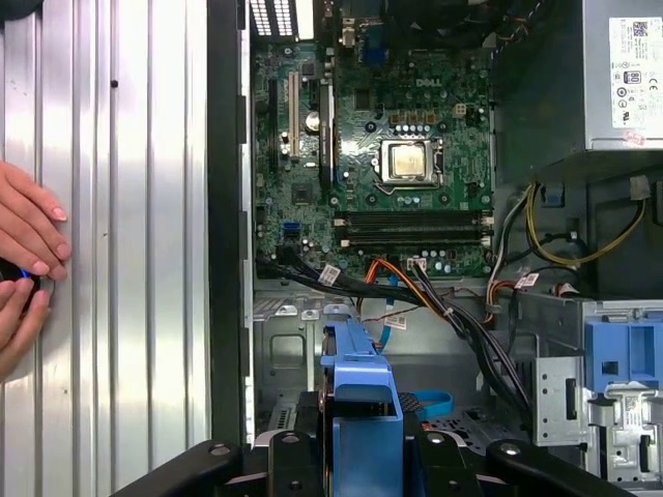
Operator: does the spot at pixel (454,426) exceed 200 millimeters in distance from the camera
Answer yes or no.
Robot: yes
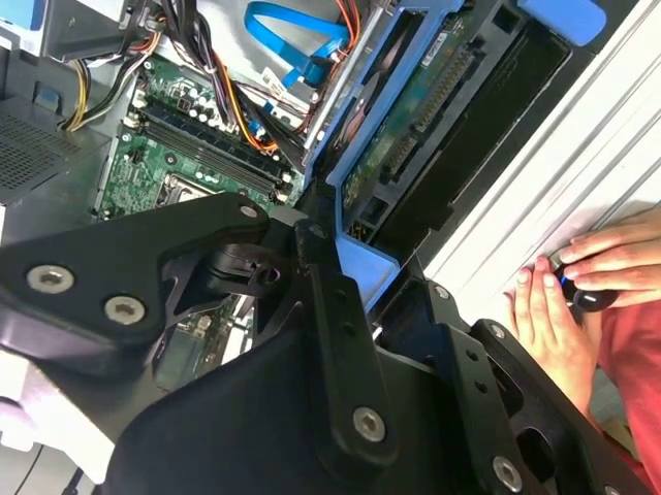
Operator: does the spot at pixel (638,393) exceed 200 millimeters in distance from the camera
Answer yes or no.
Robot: yes
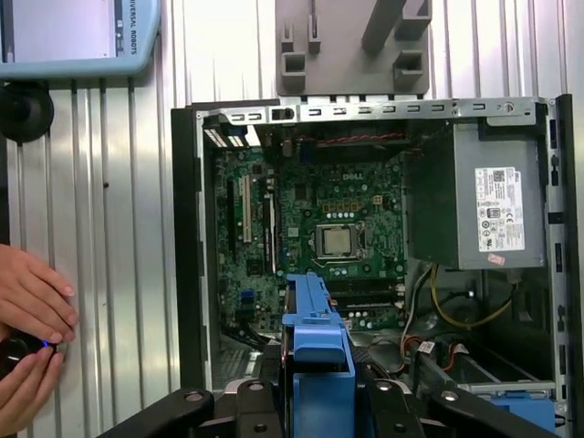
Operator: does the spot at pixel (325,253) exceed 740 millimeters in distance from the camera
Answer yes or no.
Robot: no
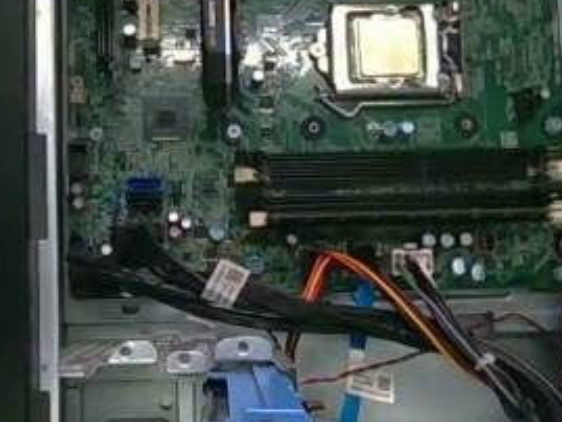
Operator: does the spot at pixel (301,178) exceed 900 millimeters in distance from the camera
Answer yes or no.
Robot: no
